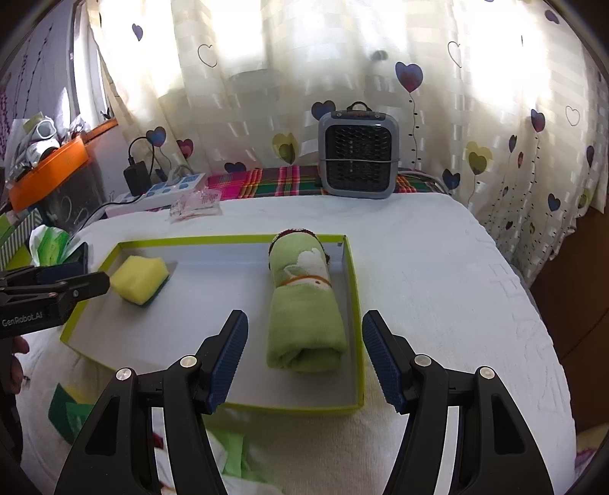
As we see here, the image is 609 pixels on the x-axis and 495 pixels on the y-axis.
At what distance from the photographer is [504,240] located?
0.549 m

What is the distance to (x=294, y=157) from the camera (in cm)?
44.7

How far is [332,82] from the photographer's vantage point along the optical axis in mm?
324

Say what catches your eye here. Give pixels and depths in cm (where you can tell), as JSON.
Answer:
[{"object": "green underside", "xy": [154, 296], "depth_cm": 20.7}, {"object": "band", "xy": [307, 277]}, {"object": "grey fan heater", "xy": [357, 156], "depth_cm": 30.1}]

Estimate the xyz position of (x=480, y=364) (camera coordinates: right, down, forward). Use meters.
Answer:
(0.147, 0.090, 0.136)

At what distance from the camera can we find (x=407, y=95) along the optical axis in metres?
0.342

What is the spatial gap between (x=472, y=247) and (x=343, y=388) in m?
0.231

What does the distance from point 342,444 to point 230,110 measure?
1.630 feet

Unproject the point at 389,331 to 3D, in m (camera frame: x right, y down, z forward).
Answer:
(0.037, 0.032, 0.091)

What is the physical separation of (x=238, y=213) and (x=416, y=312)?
26.2 centimetres

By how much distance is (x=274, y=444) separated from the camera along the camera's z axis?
0.376 ft

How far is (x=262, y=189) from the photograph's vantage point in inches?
15.75

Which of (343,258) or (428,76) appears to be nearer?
(343,258)

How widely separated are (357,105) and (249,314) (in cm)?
34.1

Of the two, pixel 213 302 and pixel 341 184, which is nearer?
pixel 213 302

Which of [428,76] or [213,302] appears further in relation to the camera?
[428,76]

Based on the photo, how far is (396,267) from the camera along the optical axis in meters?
0.225

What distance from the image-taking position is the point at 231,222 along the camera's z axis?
303 mm
